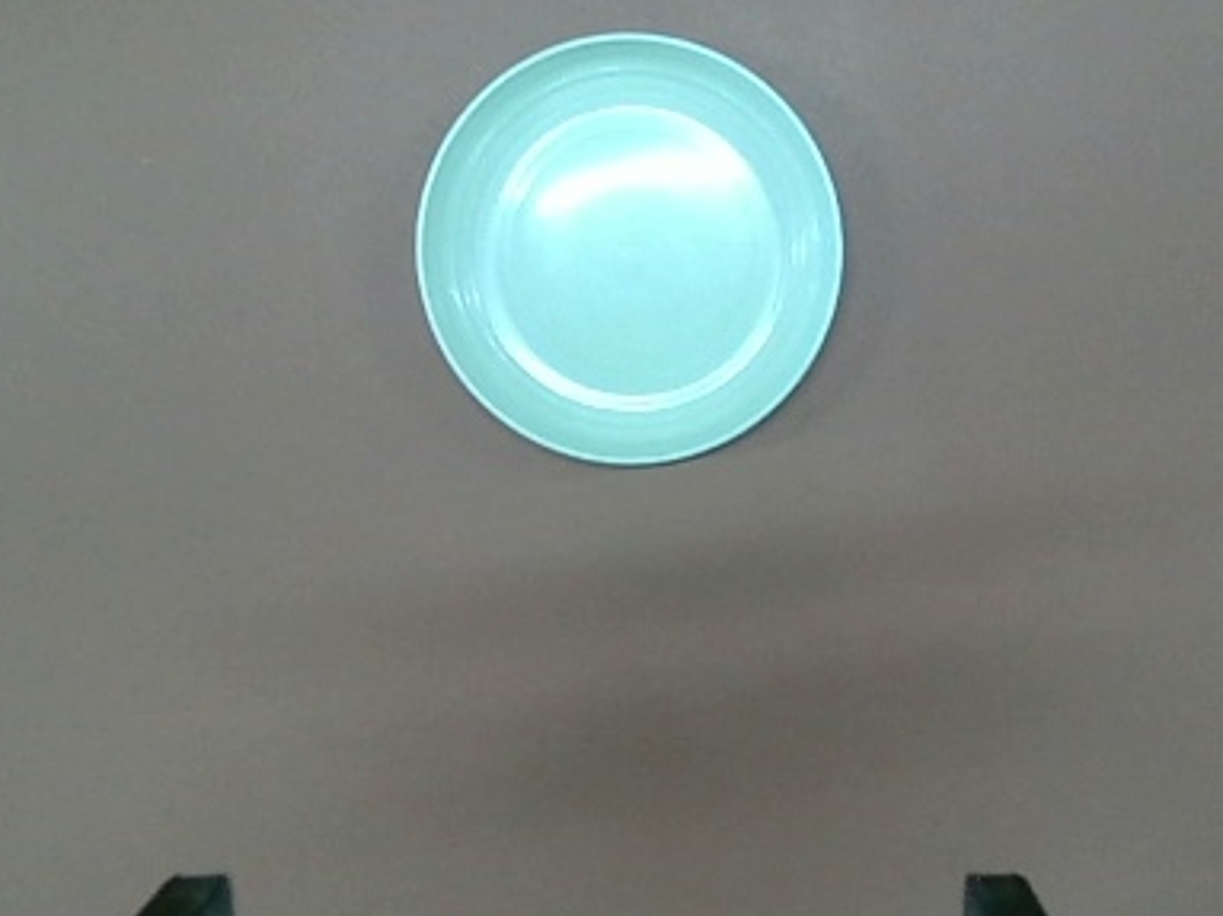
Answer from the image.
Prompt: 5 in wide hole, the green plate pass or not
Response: no

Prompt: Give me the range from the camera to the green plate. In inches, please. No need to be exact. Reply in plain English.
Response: Roughly 23 in from the viewpoint.

